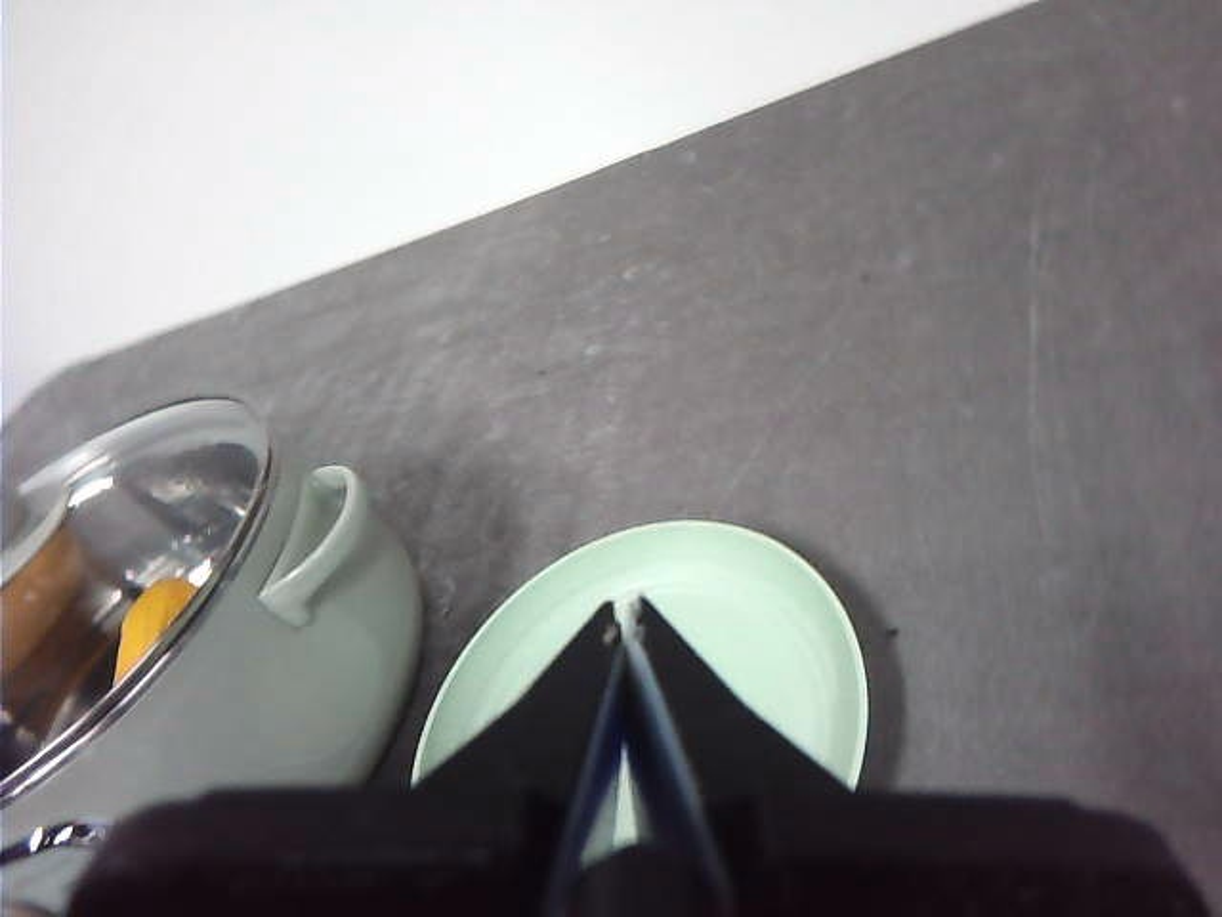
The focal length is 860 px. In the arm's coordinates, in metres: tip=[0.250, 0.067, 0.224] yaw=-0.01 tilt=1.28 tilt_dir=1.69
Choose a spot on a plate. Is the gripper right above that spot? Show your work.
Plate: at (764, 610)
Going straight down, the gripper lands: below the image
Error right in the image ≈ -0.012 m
Error up in the image ≈ 0.159 m
Image right, in the arm's axes = (cos(yaw), sin(yaw)) = (cos(-0.01), sin(-0.01)) = (1.000, -0.010)
Image up, in the arm's axes = (-sin(yaw), cos(yaw)) = (0.010, 1.000)
Move = error right × image right + error up × image up = -0.012 × (1.000, -0.010) + 0.159 × (0.010, 1.000) = (-0.010, 0.159) m
Goal = tip + move = (0.250, 0.067) + (-0.010, 0.159) = (0.240, 0.226) m
Distance to move = √((-0.010)² + 0.159²) = 0.159 m
Lined up (within 0.02 m)? 0.159 ≥ 0.02, so no
